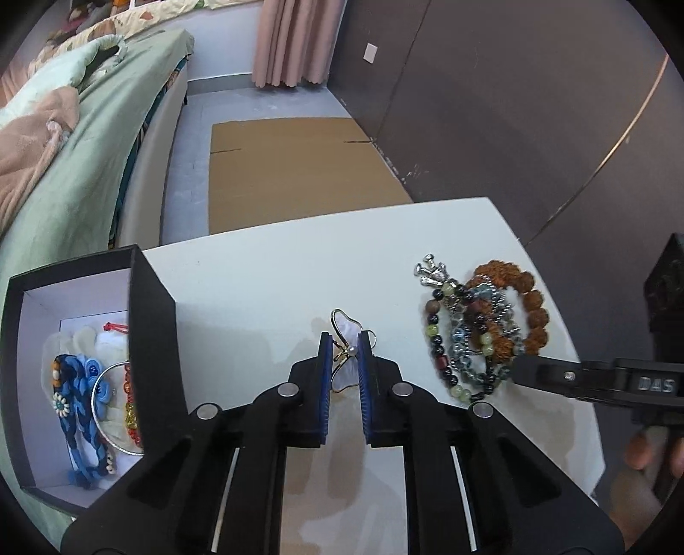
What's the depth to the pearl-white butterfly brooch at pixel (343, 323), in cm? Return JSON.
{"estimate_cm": 15.4}

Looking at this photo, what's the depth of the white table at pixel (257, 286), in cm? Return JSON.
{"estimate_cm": 15.6}

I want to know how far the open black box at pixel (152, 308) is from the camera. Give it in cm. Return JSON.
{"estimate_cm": 9.7}

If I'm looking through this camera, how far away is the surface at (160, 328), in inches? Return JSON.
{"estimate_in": 4.1}

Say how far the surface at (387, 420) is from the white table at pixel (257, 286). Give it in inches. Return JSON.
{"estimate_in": 4.5}

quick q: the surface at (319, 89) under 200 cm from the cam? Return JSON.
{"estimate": true}

